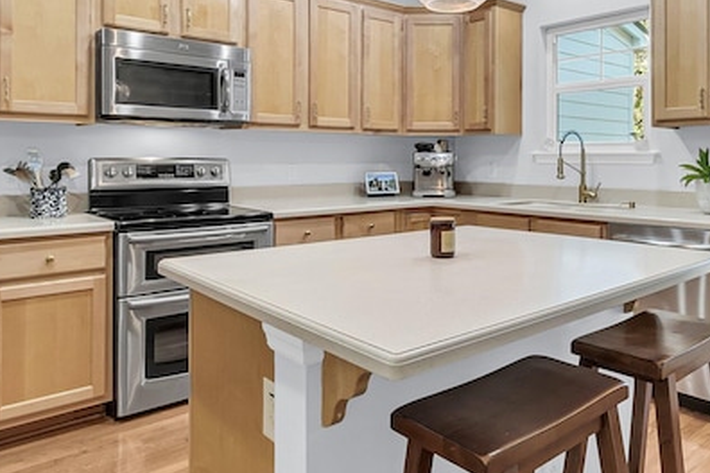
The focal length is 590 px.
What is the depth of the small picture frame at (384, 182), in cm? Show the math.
Opposite edges: (363, 184), (400, 184)
Actual size ~ 27.5 cm
Size in pixels = 400 - 363 = 37 px
Depth = focal length * actual size / size in pixels = 590 * 27.5 / 37 = 438.5 cm
